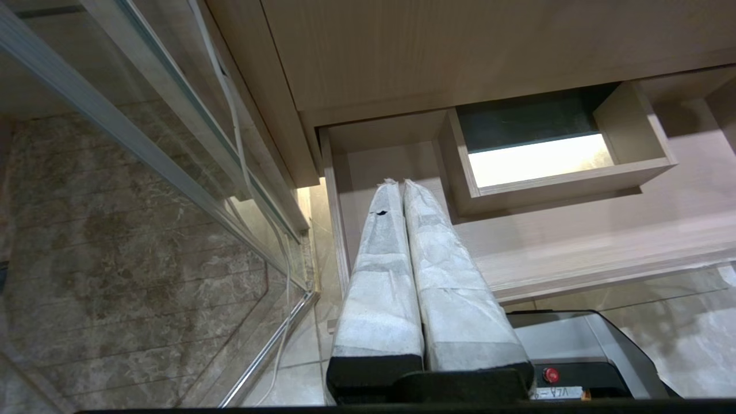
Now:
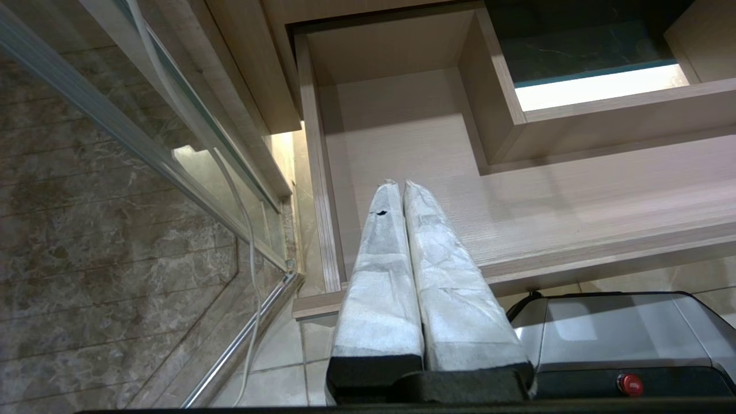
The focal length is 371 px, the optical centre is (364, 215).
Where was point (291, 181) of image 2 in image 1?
[308, 218]
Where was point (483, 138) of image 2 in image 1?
[455, 197]
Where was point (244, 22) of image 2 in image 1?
[288, 129]
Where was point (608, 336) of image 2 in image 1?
[540, 341]
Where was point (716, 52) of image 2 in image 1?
[622, 135]
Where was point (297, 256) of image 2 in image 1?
[314, 278]
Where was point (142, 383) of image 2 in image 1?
[197, 376]
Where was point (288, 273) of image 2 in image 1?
[308, 292]
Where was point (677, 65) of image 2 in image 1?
[602, 138]
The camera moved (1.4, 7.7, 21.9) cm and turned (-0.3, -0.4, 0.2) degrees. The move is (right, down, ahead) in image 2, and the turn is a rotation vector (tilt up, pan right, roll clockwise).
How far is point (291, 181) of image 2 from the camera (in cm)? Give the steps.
In image 1: (308, 218)
Lens distortion: small
With the camera's turn undone = (308, 218) rotated by (0.3, 0.4, -0.2) degrees = (311, 216)
Disparity in y = 216 - 181 = 35 px
Pixels from centre = 216 - 215 = 1 px
Depth = (focal length × move down - pixels from centre × move ahead) / disparity = (371 × 7.7 - 1 × 21.9) / 35 = (2856.7 - 21.9) / 35 = 2834.8 / 35 = 81.0 cm
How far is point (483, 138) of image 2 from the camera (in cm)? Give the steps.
In image 1: (455, 197)
Lens distortion: small
With the camera's turn undone = (455, 197) rotated by (0.3, 0.4, -0.2) degrees = (458, 195)
Disparity in y = 195 - 138 = 57 px
Pixels from centre = 195 - 215 = -20 px
Depth = (focal length × move down - pixels from centre × move ahead) / disparity = (371 × 7.7 - (-20) × 21.9) / 57 = (2856.7 - (-438)) / 57 = 3294.7 / 57 = 57.8 cm
